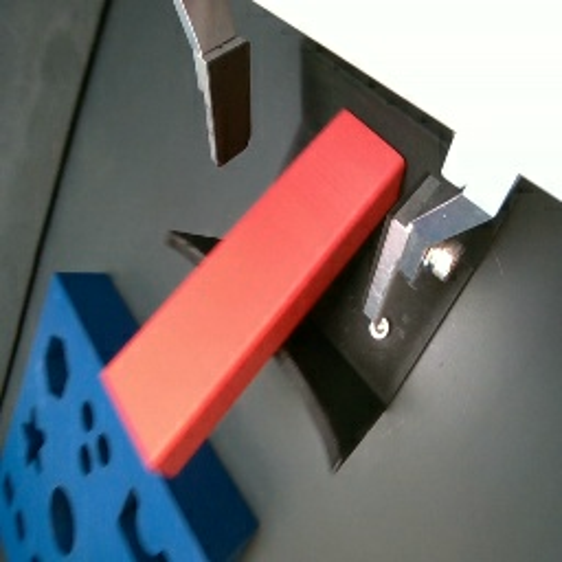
As far as I can tell, the point at [336, 385] is 171 millimetres from the camera.
The camera is separated from the plain red-orange elongated rectangular block at [255, 297] by 147 millimetres.
Looking through the camera, the point at [372, 530] is about 199 millimetres away.
The distance from the camera to the point at [253, 286] is 149 millimetres.
From the viewpoint of this photo, the point at [326, 69] is 178 millimetres away.
From the lens, the point at [420, 426] is about 185 millimetres away.
The point at [128, 361] sits 143 millimetres from the camera.
As far as I can tell, the point at [543, 503] is 157 millimetres from the camera.
